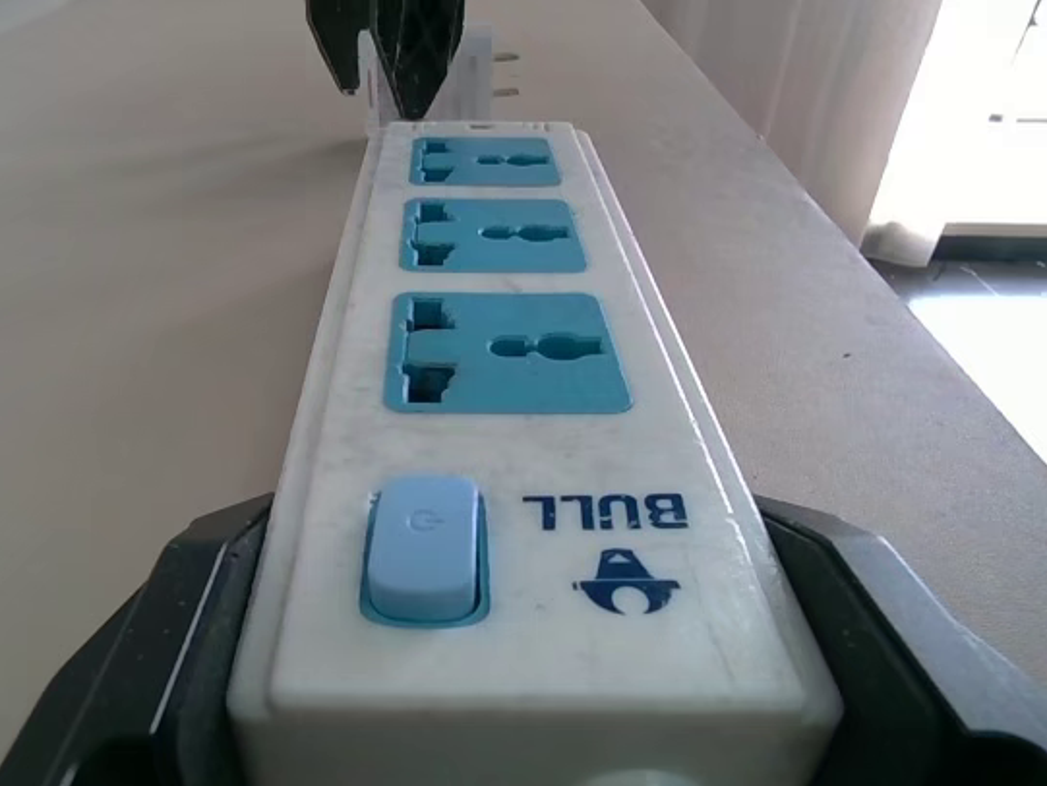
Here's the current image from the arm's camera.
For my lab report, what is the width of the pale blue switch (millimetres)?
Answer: 12 mm.
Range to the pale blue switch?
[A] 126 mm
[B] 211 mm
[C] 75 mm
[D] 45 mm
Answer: [C]
